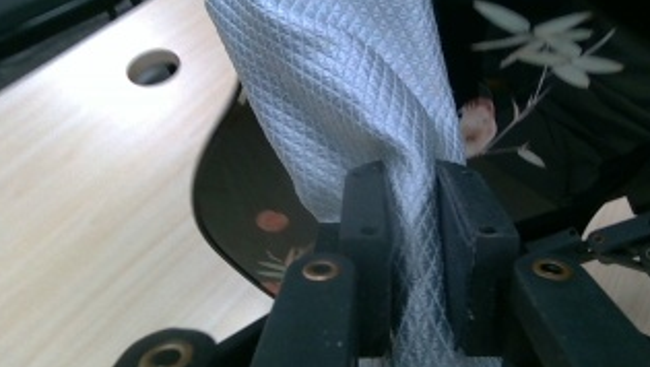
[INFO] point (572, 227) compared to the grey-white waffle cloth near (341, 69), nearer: The grey-white waffle cloth near (341, 69).
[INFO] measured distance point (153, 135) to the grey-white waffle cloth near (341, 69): 336 mm.
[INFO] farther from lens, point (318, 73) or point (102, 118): Point (102, 118).
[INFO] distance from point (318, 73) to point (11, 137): 402 mm.
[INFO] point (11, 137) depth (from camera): 399 mm.
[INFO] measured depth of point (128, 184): 370 mm.
